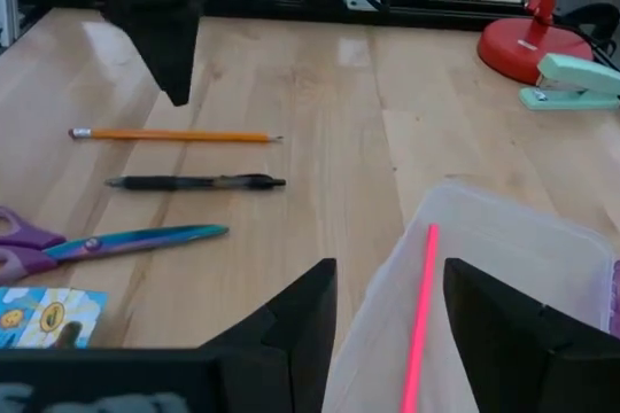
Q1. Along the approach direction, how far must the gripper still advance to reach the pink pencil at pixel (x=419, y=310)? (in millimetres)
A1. 114 millimetres

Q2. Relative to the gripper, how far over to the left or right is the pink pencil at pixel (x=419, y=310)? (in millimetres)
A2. right 33 millimetres

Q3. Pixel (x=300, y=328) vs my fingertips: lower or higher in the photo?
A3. lower

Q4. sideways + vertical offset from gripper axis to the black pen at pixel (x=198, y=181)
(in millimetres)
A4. left 139 millimetres and down 30 millimetres

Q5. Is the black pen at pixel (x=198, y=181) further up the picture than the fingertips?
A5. yes

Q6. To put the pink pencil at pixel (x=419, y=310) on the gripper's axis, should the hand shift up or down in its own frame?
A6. down

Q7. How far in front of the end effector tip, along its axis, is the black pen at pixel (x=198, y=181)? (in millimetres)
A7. 196 millimetres

